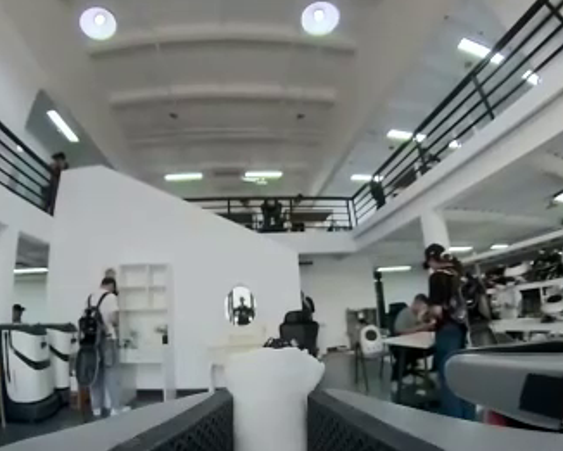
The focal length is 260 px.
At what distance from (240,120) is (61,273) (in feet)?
16.734

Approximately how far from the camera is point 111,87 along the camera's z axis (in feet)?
15.312

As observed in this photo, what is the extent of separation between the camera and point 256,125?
652.8 cm

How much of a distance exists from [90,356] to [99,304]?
0.556m

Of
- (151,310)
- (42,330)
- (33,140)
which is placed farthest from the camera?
(33,140)

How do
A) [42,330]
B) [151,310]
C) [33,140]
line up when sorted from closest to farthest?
[42,330] → [151,310] → [33,140]

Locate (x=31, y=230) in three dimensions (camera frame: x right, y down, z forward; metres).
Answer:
(-3.397, -0.049, 2.725)

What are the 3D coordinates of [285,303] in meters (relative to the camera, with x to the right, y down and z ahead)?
(0.069, 1.096, 3.572)

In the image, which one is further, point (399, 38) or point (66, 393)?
point (399, 38)

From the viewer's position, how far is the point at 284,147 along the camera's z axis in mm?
7500

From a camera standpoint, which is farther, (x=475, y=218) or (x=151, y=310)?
(x=475, y=218)

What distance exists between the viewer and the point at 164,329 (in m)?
2.999

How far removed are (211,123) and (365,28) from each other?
3947 mm

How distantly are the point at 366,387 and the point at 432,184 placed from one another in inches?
110.62

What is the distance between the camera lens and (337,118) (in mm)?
6136

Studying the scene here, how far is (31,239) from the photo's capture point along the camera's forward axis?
2.779 meters

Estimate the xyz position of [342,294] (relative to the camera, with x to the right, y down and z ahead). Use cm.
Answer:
(150.5, 165.4, 611.6)

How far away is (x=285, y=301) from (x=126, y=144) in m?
5.617

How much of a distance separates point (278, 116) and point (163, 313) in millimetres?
5253

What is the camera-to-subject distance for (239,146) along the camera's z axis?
7.168 meters

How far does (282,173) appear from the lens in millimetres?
8507

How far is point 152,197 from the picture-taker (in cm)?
358.0

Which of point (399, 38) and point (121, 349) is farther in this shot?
point (399, 38)
